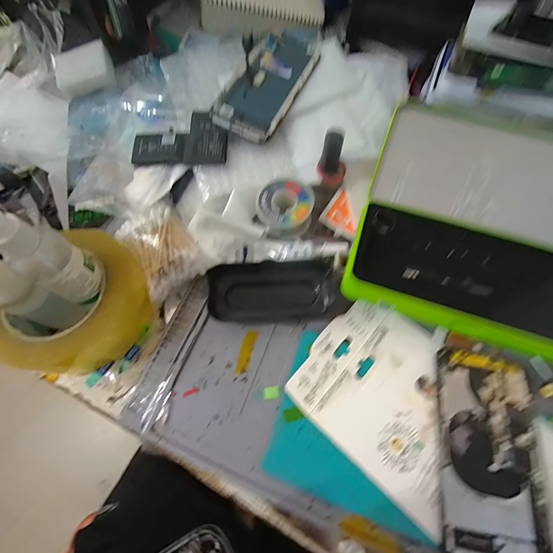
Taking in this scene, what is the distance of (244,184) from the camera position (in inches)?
11.08

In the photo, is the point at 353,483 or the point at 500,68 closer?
the point at 353,483

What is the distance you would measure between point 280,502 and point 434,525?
10.5 cm

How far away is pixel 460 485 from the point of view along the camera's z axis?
0.679ft

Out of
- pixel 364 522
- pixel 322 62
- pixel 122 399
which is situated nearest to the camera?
pixel 364 522

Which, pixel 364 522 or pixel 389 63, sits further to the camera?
pixel 389 63

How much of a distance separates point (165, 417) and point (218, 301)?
0.336 ft

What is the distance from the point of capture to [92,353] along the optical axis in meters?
0.252

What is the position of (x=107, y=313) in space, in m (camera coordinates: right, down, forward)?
(-0.137, 0.030, 0.237)

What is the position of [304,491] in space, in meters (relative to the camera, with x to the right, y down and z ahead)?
(0.020, 0.157, 0.214)

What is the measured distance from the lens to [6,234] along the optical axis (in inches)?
6.66

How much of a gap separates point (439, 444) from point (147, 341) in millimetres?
251

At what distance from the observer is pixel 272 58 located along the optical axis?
0.317 metres

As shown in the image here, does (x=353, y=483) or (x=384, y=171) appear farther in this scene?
(x=384, y=171)

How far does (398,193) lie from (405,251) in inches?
2.82

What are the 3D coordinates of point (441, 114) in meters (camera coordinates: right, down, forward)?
(0.156, -0.153, 0.276)

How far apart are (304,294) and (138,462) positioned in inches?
17.39

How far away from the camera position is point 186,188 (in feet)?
0.966

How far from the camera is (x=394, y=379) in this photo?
0.238m

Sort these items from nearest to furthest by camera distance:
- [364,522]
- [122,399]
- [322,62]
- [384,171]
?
1. [364,522]
2. [122,399]
3. [384,171]
4. [322,62]

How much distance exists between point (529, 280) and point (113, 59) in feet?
1.623

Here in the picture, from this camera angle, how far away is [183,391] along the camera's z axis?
24.2cm

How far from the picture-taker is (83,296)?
23.4 centimetres
